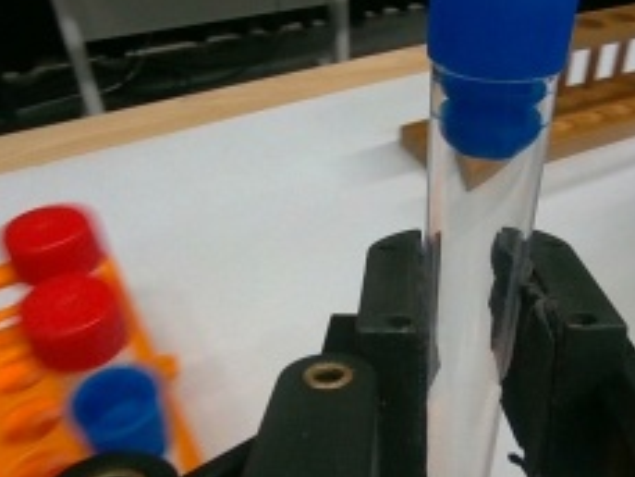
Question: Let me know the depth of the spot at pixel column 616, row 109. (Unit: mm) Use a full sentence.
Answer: In camera coordinates, the spot at pixel column 616, row 109 has a depth of 428 millimetres.

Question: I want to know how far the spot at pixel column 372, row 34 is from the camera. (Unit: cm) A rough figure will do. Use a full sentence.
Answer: The spot at pixel column 372, row 34 appears at a camera distance of 239 centimetres.

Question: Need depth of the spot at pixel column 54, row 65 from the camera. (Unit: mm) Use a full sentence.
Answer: The distance from the camera to the spot at pixel column 54, row 65 is 2118 millimetres.

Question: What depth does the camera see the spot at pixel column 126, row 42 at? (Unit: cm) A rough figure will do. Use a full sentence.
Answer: Measured from the camera, the spot at pixel column 126, row 42 is 217 centimetres away.

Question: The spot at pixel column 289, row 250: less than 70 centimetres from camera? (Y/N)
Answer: Y

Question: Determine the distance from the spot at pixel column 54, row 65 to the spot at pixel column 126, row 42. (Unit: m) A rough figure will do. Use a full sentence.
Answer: The 3D distance between the spot at pixel column 54, row 65 and the spot at pixel column 126, row 42 comes to 0.24 metres.

